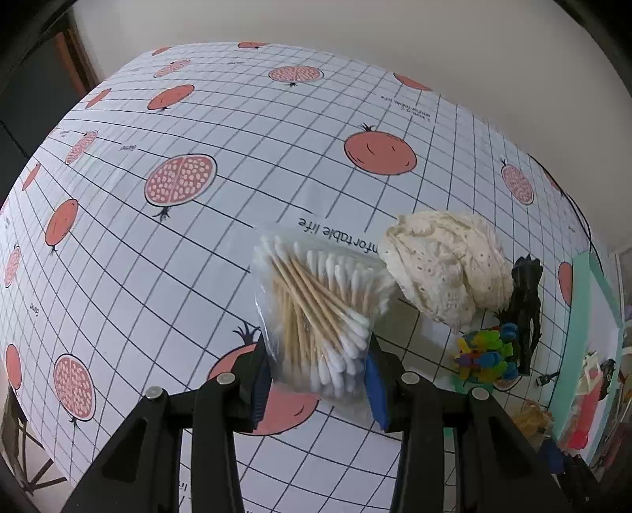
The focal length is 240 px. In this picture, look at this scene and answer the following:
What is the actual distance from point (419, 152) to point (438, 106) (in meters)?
0.13

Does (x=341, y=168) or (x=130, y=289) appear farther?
(x=341, y=168)

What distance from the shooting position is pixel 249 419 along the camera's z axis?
6.4 cm

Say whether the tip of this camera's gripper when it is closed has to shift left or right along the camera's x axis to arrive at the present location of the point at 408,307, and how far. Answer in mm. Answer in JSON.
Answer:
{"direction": "right", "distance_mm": 64}

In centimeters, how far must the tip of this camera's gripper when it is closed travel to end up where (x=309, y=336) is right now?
2.8

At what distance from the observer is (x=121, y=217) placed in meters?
0.16

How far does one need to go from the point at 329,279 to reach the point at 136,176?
21.5 cm

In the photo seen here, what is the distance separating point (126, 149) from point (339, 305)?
28.6 centimetres

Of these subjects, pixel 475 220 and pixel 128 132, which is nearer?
pixel 475 220

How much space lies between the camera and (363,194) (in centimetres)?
18.1

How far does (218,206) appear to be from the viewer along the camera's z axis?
0.17 m

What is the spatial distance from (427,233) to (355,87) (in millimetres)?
227

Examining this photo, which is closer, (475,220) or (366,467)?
(366,467)

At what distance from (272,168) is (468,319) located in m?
0.18

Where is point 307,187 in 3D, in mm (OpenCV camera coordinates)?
(-6, -65, 179)

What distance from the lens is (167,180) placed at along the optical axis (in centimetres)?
17.5

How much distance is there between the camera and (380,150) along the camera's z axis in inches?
7.85

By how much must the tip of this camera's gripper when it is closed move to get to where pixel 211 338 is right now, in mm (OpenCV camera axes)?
(-65, 7, 10)

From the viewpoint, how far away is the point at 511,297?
5.64 inches

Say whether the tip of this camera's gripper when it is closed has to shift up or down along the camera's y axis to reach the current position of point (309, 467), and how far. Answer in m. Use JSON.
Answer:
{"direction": "down", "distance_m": 0.089}

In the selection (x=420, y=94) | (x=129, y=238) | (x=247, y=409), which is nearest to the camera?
(x=247, y=409)

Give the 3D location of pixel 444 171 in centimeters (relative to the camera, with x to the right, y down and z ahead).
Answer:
(12.7, -9.8, 19.9)

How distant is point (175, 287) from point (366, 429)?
0.16 meters

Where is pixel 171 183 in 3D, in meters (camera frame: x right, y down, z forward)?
(-0.125, -0.077, 0.175)

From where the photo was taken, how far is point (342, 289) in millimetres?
110

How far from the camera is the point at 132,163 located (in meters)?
0.18

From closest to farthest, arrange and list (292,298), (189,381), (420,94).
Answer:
(292,298) < (189,381) < (420,94)
